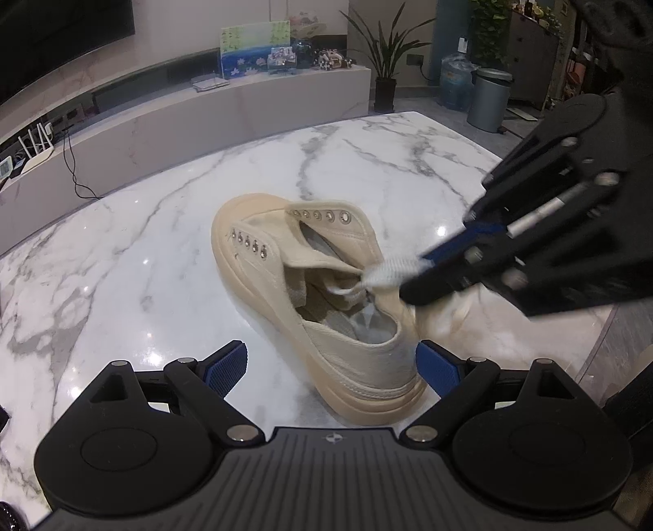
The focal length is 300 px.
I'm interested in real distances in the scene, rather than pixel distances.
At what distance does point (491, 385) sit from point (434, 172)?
1.379ft

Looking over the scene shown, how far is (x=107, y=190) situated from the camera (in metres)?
1.104

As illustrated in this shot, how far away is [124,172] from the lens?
3.631 ft

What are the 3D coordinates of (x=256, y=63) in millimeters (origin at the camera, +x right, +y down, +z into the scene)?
(-387, -1072, 1268)

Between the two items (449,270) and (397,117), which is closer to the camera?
(449,270)

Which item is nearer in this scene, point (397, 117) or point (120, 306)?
point (120, 306)

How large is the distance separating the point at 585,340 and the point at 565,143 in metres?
0.263

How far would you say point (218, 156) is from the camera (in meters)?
0.460

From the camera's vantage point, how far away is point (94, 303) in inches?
10.23

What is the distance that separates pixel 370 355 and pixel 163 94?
163.6 centimetres

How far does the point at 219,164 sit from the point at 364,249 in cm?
34.7

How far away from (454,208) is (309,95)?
4.295 feet

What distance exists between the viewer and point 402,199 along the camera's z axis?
1.260 feet

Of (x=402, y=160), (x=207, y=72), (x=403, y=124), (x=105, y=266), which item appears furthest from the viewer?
(x=207, y=72)

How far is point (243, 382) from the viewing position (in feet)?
0.727

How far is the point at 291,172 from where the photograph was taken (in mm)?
423

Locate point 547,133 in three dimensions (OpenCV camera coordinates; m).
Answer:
(0.107, -0.069, 0.112)

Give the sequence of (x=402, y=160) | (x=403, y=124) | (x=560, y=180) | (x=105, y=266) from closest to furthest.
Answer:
(x=560, y=180), (x=105, y=266), (x=402, y=160), (x=403, y=124)

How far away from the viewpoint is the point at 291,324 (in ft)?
0.580

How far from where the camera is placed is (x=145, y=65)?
1.011 metres

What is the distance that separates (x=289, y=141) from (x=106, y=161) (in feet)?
3.624

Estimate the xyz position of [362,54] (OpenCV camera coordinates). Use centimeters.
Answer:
(18.4, -131.8, 150.1)

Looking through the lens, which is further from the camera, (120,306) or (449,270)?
(120,306)
